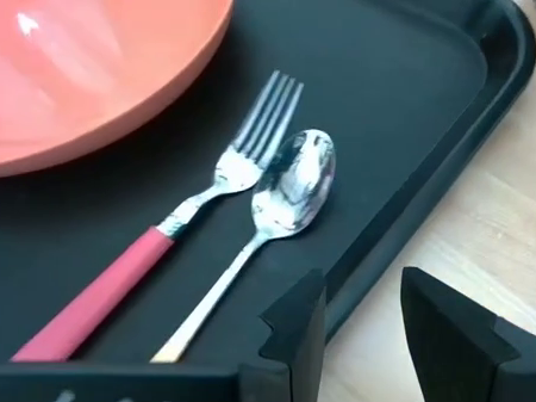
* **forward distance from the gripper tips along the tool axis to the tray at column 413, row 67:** 15 centimetres
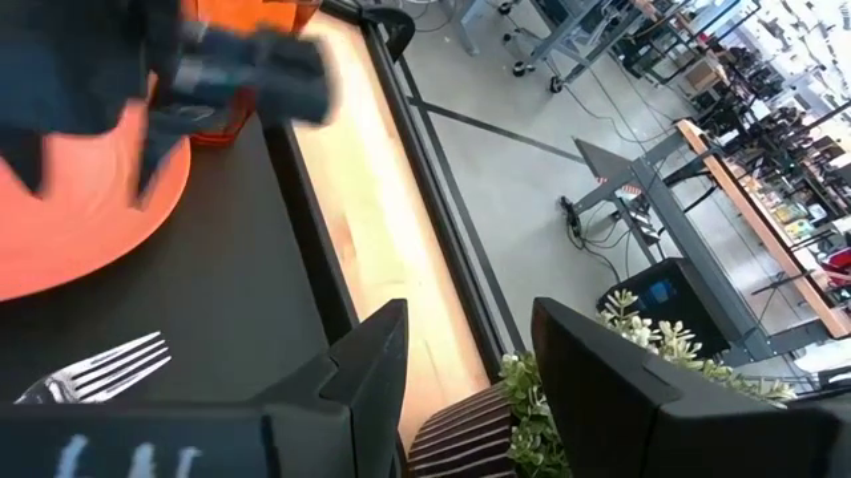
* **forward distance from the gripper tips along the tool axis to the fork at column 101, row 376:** 10 centimetres
